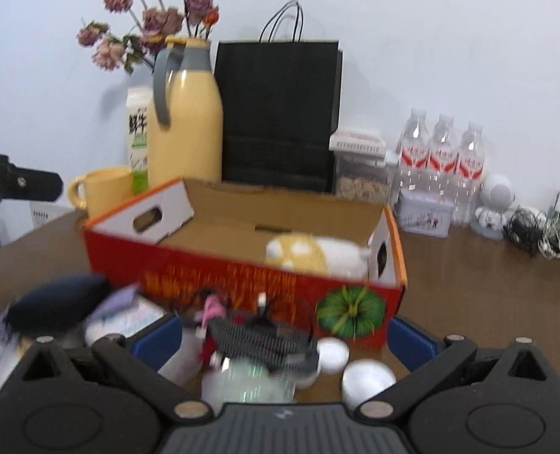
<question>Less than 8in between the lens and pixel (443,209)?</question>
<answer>no</answer>
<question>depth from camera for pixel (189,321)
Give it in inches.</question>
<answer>Estimated at 8.6in.</answer>
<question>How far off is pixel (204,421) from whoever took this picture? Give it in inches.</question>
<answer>2.0in, roughly.</answer>
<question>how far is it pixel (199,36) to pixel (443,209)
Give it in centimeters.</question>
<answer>Around 53.1cm.</answer>
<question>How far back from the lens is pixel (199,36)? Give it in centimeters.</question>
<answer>It's about 46.1cm away.</answer>
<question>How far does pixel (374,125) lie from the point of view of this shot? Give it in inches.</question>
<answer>That's 25.0in.</answer>
